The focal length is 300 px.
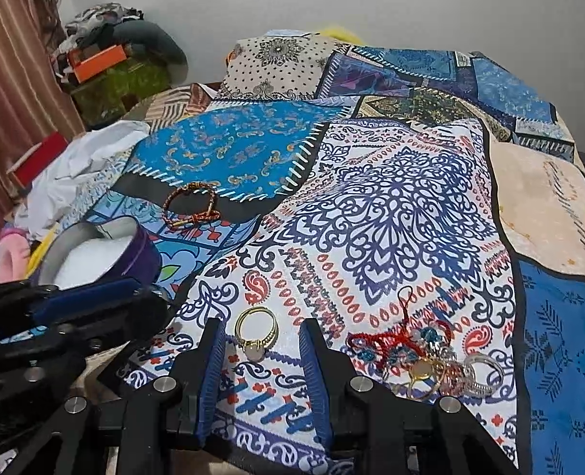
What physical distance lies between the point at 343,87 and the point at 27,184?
3.789 ft

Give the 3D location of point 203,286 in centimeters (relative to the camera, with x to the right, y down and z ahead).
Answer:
(-4.5, 2.5, 14.4)

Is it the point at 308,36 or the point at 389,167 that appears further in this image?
the point at 308,36

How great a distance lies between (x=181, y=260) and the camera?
0.206 m

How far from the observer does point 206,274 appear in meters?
0.149

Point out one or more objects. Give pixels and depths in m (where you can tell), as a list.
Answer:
- bedspread (412, 207): 0.155 m
- gold ring (257, 331)

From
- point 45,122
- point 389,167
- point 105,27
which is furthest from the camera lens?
point 45,122

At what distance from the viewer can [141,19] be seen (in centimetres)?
122.8

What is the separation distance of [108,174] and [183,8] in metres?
1.528

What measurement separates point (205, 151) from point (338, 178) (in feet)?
0.536

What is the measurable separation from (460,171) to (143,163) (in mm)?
297

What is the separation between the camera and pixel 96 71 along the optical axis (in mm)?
1084

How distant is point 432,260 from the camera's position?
0.135 m

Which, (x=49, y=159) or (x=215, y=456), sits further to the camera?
(x=49, y=159)

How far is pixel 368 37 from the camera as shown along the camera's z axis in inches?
45.09

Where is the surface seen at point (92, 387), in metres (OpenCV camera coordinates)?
(-0.087, 0.066, 0.097)

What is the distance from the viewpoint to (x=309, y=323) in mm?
112

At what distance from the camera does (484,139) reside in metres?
0.214
